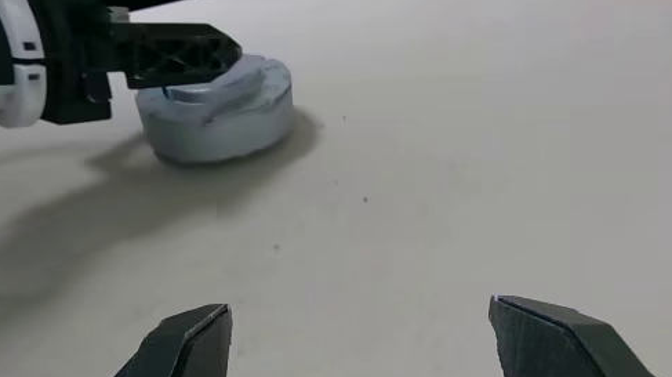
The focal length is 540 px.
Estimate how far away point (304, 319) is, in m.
0.22
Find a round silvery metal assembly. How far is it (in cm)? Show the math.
Location: (236, 115)
Endpoints: (146, 138), (290, 90)
Size in the image = sqrt((290 - 146)**2 + (138 - 90)**2) = 152 px
Actual size ~ 8.7 cm
Distance from the camera = focal length * actual size / size in the image = 540 * 8.7 / 152 = 30.9 cm
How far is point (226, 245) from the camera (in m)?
0.26
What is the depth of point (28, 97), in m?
0.23
